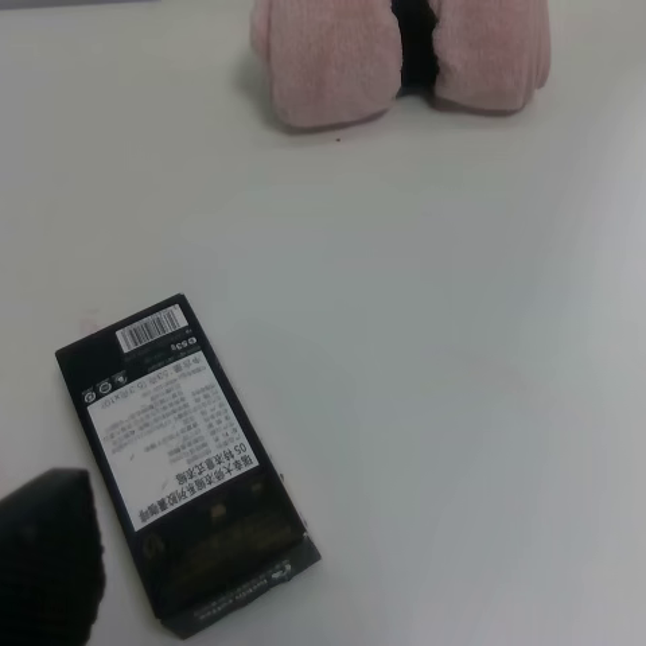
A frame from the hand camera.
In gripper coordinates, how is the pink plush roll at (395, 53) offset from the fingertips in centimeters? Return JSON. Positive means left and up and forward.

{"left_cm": 1.6, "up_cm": 4.1, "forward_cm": 40.1}

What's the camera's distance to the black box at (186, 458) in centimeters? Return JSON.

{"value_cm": 31.5}

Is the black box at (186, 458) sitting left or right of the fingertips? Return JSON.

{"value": "left"}

